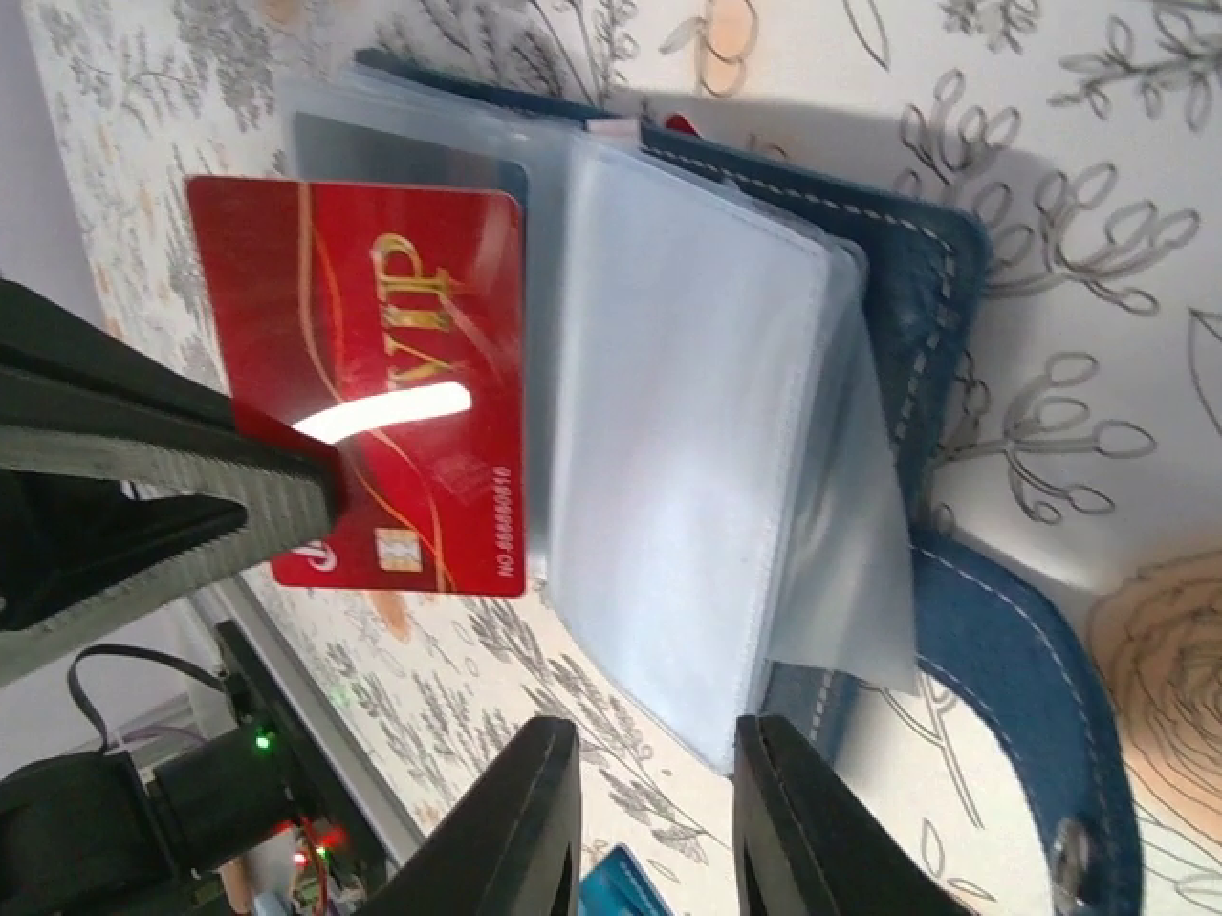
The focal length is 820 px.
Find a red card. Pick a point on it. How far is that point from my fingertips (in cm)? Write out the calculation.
Where the fingertips would meet: pixel (668, 756), depth ≈ 9.5 cm
Red card: pixel (364, 276), depth ≈ 13.7 cm
Forward = object depth - fingertip depth = 13.7 - 9.5 = 4.2 cm
Right of the fingertips ≈ -5.0 cm
Down from the fingertips ≈ -6.5 cm
Total distance = sqrt(forward^2 + right^2 + down^2) = sqrt(4.2^2 + (-5.0)^2 + (-6.5)^2) = 9.2 cm
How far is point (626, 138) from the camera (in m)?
0.124
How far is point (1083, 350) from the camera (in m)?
0.091
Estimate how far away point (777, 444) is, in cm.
11.3
